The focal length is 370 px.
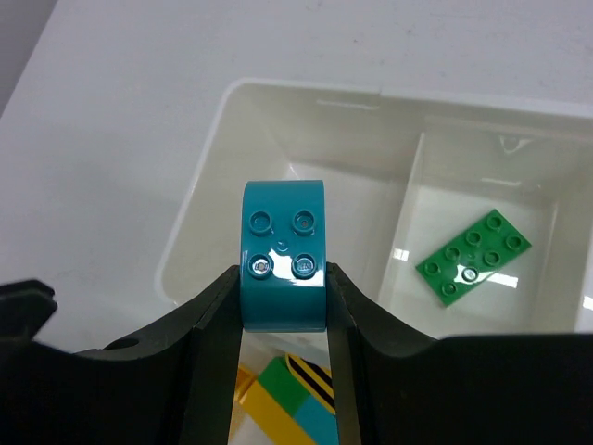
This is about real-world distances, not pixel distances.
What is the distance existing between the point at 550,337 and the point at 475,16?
1.086 ft

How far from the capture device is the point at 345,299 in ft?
0.336

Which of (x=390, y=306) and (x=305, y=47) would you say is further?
(x=305, y=47)

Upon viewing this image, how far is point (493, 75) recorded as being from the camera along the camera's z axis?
10.67 inches

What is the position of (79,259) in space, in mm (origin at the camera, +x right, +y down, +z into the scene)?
(-211, 33, 350)

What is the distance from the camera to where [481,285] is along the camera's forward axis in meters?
0.235

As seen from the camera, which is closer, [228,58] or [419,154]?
[419,154]

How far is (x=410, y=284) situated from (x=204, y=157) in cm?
15.8

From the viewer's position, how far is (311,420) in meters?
0.220

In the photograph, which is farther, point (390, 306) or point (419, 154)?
point (390, 306)

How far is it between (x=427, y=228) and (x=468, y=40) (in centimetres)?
15.7

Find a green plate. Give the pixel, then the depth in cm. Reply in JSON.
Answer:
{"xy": [473, 255], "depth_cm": 23.0}

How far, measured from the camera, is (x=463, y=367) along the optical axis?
3.2cm

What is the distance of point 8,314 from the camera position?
14.3 centimetres

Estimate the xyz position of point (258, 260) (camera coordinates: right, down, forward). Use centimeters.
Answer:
(-1.4, 1.3, 13.3)

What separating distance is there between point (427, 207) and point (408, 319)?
7.9 cm

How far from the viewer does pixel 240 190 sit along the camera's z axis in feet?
0.824

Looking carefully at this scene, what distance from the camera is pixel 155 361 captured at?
0.186ft
